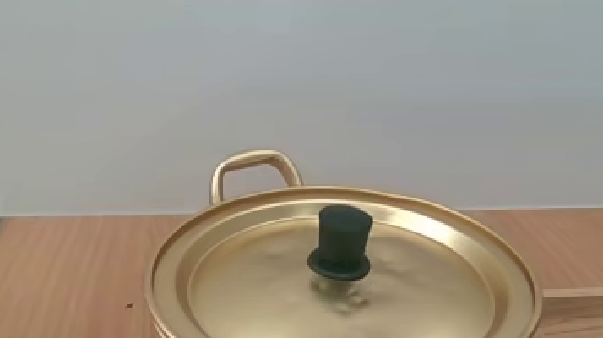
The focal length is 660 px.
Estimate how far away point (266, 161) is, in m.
0.368
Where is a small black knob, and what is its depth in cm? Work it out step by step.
Location: (340, 244)
Edge pixels: (337, 279), (343, 205)
Size in pixels = sqrt((343 - 337)^2 + (279 - 205)^2) = 74 px
True size ≈ 3.2 cm
Distance = focal length * true size / size in pixels = 660 * 3.2 / 74 = 28.5 cm
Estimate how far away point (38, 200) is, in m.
0.475
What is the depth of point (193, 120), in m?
0.456
